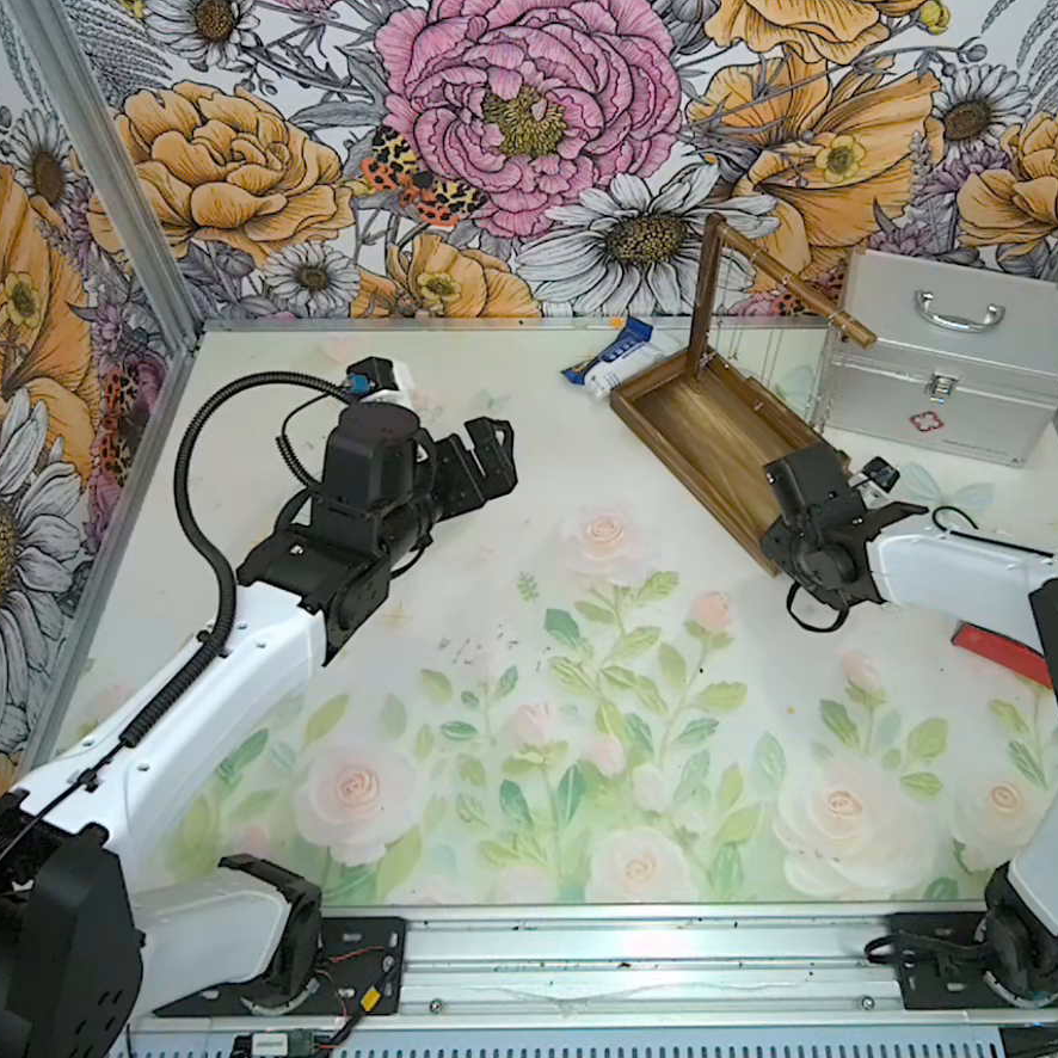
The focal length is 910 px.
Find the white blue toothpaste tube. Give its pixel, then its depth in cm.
(620, 357), 115.8 cm
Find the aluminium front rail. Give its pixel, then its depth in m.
(617, 969), 0.769 m
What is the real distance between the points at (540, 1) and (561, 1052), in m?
0.956
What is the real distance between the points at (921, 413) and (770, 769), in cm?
45.1
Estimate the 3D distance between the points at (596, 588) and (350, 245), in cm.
55.2
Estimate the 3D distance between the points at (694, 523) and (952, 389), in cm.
32.7
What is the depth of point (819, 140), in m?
1.066
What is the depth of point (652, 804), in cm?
84.1
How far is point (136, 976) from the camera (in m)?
0.452
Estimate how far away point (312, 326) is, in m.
1.287
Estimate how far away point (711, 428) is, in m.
1.132
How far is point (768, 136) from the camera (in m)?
1.061
